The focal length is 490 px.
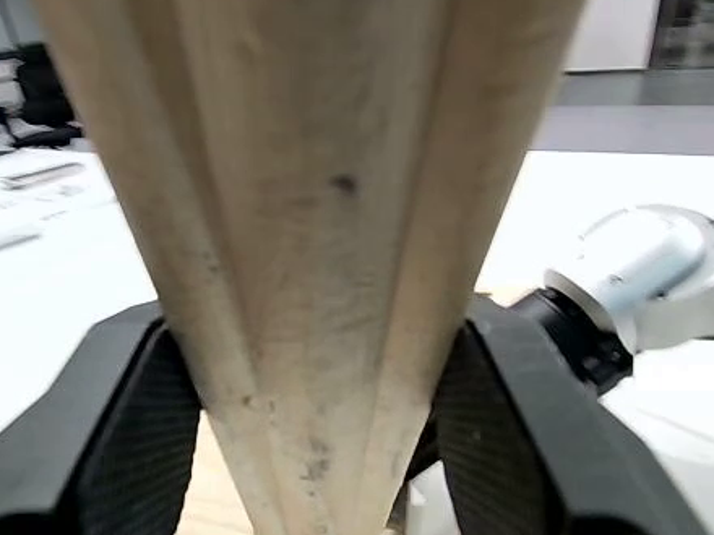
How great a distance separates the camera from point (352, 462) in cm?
9.3

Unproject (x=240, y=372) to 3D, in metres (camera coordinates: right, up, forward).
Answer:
(-0.017, -0.016, 0.072)

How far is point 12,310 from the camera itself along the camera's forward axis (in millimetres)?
481

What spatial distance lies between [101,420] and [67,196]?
0.935 metres

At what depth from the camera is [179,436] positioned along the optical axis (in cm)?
7.4

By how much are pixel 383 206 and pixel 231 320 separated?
0.086ft

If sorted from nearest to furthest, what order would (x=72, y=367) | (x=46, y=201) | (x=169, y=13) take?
1. (x=169, y=13)
2. (x=72, y=367)
3. (x=46, y=201)

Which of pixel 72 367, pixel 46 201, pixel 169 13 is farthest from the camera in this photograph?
pixel 46 201

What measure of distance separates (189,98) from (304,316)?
0.030 meters

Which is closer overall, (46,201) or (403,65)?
(403,65)

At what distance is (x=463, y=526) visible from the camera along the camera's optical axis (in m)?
0.076

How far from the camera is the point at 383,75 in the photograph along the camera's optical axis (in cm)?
4.4

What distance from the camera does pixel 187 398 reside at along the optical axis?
7.8 centimetres

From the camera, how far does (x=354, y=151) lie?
0.048 m

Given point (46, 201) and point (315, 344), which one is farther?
point (46, 201)

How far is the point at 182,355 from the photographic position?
0.244 ft

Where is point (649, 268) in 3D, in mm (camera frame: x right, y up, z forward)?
(121, 0, 219)

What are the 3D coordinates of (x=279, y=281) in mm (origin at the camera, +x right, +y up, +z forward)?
(-9, -2, 59)

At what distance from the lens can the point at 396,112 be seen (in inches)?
1.84

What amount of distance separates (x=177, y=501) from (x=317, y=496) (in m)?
0.035

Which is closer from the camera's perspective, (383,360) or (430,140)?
(430,140)

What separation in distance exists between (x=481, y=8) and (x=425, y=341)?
4.4cm

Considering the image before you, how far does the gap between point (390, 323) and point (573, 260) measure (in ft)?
0.630
